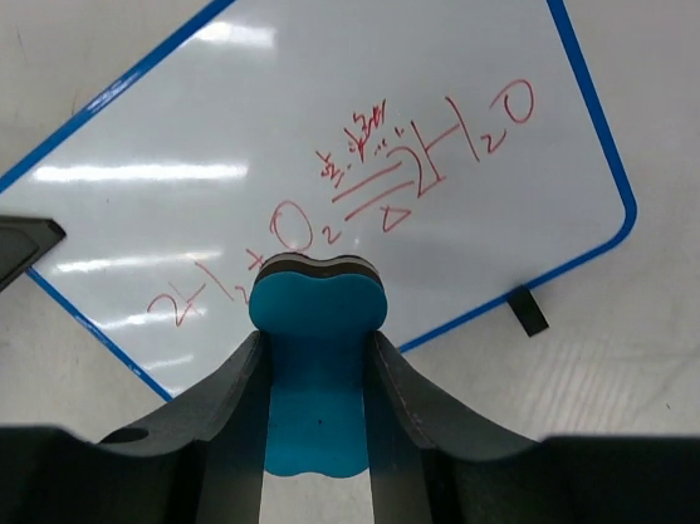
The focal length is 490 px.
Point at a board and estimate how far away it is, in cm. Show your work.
Position in the image: (410, 125)
Opposite edges: (55, 298), (575, 40)
Apparent span = √((575 - 55)² + (298 - 40)²) = 580 px
Physical span ≈ 30.2 cm
Distance = focal length · physical span / apparent span = 490 · 30.2 / 580 = 25.5 cm
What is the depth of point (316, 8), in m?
0.212
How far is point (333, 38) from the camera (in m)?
0.218
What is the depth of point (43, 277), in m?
0.278
